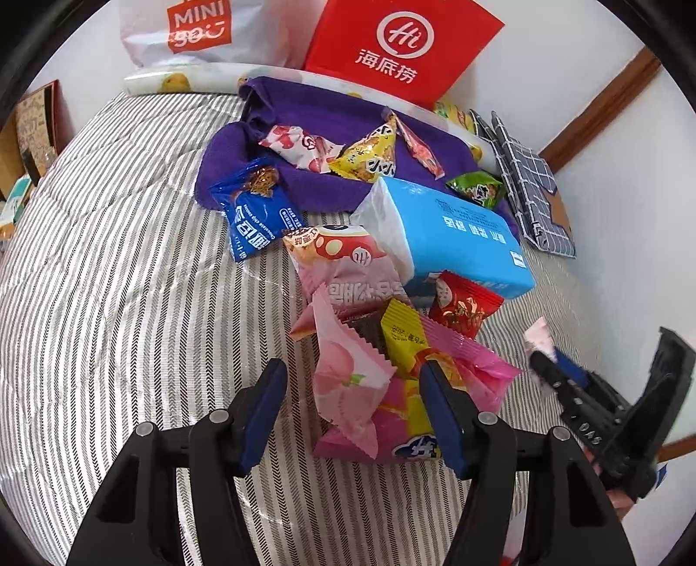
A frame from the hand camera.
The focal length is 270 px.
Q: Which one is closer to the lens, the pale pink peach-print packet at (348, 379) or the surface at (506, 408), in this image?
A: The pale pink peach-print packet at (348, 379).
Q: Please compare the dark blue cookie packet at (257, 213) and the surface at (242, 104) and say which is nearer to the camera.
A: The dark blue cookie packet at (257, 213).
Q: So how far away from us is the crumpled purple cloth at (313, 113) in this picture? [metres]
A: 0.284 metres.
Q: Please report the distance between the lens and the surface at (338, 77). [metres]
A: 0.308 metres.
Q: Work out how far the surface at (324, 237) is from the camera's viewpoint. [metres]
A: 0.146 metres.
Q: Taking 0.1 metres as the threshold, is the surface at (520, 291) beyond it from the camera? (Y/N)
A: Y.
